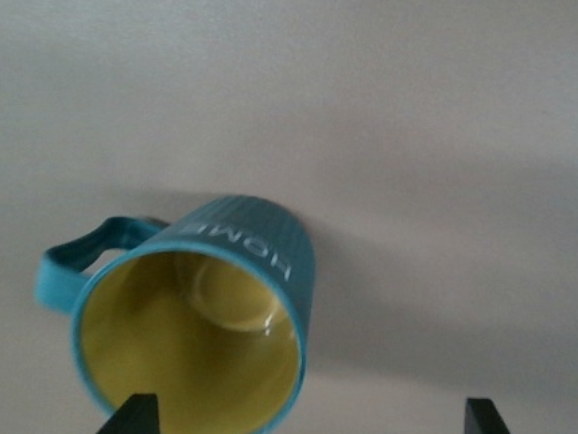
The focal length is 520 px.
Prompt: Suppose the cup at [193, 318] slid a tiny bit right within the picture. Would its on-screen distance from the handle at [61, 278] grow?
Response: yes

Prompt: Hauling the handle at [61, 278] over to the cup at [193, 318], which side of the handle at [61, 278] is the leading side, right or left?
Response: right

